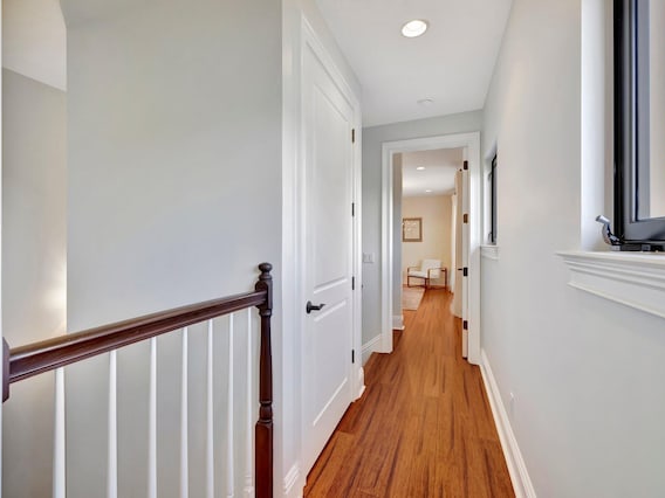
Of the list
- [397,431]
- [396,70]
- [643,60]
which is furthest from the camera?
[396,70]

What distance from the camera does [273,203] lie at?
1.36m

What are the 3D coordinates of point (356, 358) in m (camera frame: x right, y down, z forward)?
(0.18, 0.87, 2.45)

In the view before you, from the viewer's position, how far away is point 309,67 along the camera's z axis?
164cm

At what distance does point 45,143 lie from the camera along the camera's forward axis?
8.57 ft

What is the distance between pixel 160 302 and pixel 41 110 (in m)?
2.41

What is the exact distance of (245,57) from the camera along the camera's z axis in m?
1.42

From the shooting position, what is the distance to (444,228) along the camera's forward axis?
8794mm

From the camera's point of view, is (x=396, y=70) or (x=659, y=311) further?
(x=396, y=70)

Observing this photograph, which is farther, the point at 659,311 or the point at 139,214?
the point at 139,214

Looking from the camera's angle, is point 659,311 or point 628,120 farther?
point 628,120

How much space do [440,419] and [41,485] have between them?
318cm

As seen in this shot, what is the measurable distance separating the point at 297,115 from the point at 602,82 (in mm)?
1108

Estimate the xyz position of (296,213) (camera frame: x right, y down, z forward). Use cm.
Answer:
(-17, -17, 146)

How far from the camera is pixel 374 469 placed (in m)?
1.68

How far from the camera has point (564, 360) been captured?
1.04m

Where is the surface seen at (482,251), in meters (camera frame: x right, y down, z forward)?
(1.41, 0.03, 2.95)

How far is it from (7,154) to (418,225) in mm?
8406

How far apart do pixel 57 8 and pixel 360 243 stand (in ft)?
8.16

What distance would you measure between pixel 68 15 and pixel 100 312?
1.79 m

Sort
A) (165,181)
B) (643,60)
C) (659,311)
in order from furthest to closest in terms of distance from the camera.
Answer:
1. (165,181)
2. (643,60)
3. (659,311)

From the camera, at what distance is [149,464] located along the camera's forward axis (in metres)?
0.89

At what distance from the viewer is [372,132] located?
135 inches
